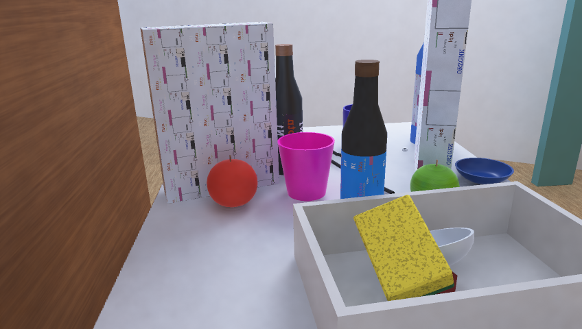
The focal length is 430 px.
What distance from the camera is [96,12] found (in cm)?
81.6

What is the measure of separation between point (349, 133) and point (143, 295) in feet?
1.027

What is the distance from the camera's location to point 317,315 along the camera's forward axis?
422 mm

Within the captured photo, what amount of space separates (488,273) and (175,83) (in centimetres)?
49.1

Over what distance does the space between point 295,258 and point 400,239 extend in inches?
6.48

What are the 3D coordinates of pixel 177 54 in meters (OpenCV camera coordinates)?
(-0.165, -0.160, 0.624)

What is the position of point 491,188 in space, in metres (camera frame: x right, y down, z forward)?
(0.256, 0.031, 0.550)

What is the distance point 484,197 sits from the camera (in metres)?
0.553

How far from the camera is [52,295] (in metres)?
0.593

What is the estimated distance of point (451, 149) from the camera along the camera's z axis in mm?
673

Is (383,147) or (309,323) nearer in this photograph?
(309,323)

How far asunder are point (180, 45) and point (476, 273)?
496mm

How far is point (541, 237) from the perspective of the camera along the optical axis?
1.691ft

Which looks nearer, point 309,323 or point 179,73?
point 309,323

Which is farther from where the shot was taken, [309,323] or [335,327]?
[309,323]

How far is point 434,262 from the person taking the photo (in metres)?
0.390

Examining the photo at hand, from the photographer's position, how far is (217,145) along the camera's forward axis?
2.274ft
